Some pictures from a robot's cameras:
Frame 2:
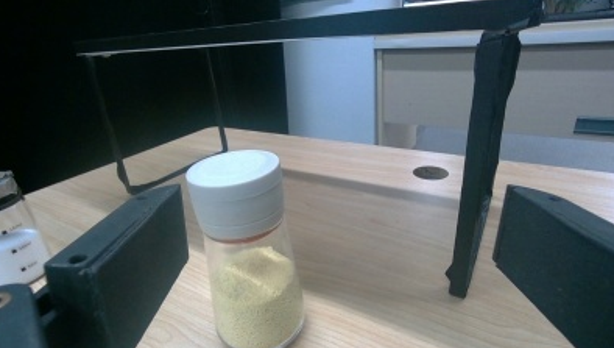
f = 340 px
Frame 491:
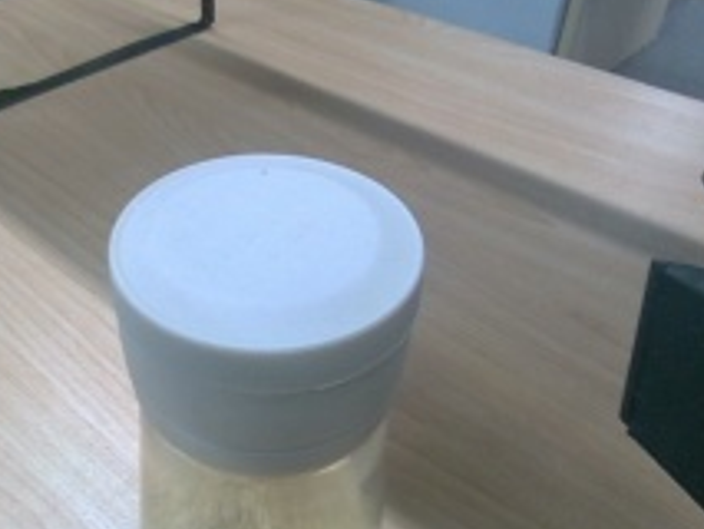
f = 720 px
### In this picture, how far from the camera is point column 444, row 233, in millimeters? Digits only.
479

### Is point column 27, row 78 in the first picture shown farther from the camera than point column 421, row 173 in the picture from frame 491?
yes

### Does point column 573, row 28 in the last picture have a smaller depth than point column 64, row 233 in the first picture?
no

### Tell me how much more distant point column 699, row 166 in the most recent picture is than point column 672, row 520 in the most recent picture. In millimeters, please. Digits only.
243

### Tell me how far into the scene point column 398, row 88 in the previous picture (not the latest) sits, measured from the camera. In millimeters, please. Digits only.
1736

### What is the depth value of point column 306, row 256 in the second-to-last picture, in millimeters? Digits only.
397

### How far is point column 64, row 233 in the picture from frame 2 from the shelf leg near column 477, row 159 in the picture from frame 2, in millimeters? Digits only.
541

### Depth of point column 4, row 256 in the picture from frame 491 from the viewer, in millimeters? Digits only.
419

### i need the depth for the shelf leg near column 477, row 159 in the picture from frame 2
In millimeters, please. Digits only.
260

